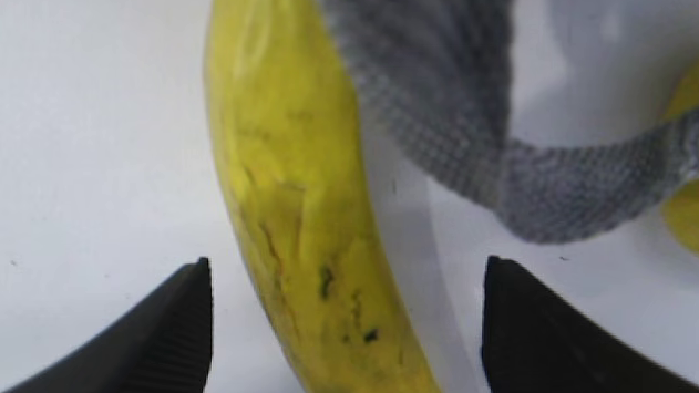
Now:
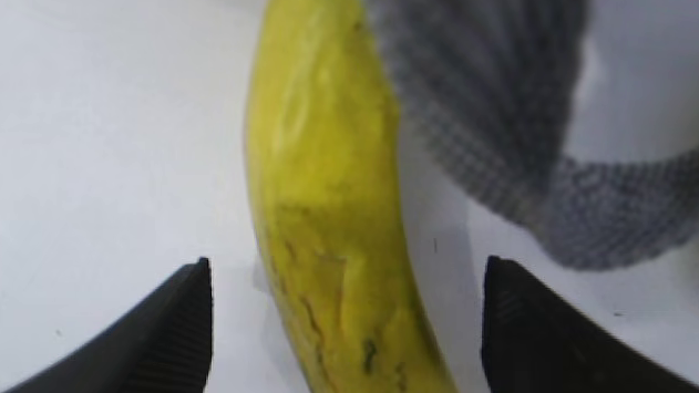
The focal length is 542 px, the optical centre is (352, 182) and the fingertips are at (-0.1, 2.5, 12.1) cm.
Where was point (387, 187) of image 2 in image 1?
[348, 121]
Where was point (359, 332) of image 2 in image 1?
[317, 259]
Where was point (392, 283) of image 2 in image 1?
[350, 213]
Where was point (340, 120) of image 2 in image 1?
[301, 48]
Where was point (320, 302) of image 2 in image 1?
[279, 229]
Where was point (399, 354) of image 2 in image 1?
[355, 282]
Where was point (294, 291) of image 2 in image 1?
[253, 217]
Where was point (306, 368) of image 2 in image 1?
[263, 294]
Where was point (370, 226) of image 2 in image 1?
[330, 155]
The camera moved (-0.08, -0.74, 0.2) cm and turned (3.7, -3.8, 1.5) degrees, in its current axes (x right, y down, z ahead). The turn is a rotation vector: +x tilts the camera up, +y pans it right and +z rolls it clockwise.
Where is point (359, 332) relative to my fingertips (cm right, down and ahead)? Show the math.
Match in image 1: (317, 259)
Lens distortion: small
Corrected for the turn = (317, 259) rotated by (-3.7, 3.8, -1.5) degrees = (355, 295)
Parallax in y = 295 - 332 = -37 px
Pixels from centre = 295 - 182 = 113 px
Depth = (focal length * move down - pixels from centre * move ahead) / parallax = (542 * (-0.74) - 113 * 0.2) / (-37) = (-401.08 - 22.6) / (-37) = -423.68 / (-37) = 11.5 cm
Right of the camera = (x - centre x) * depth / focal length = (359 - 352) * 11.5 / 542 = 0.1 cm
Down from the camera = (y - centre y) * depth / focal length = (332 - 182) * 11.5 / 542 = 3.2 cm
From the fingertips = (right, down, depth) - fingertips = (0.1, 3.2, 11.5) - (-0.1, 2.5, 12.1) = (0.2, 0.7, -0.6) cm
Would the fingertips close on that exact spot? yes
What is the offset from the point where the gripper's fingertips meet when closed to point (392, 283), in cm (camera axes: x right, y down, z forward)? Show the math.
Match in image 1: (350, 213)
Lens distortion: small
Corrected for the turn = (350, 213) rotated by (-3.7, 3.8, -1.5) degrees = (387, 248)
Parallax in y = 248 - 283 = -35 px
Pixels from centre = 248 - 182 = 66 px
Depth = (focal length * move down - pixels from centre * move ahead) / parallax = (542 * (-0.74) - 66 * 0.2) / (-35) = (-401.08 - 13.2) / (-35) = -414.28 / (-35) = 11.8 cm
Right of the camera = (x - centre x) * depth / focal length = (392 - 352) * 11.8 / 542 = 0.9 cm
Down from the camera = (y - centre y) * depth / focal length = (283 - 182) * 11.8 / 542 = 2.2 cm
From the fingertips = (right, down, depth) - fingertips = (0.9, 2.2, 11.8) - (-0.1, 2.5, 12.1) = (1.0, -0.3, -0.3) cm
Would the fingertips close on that exact spot? yes
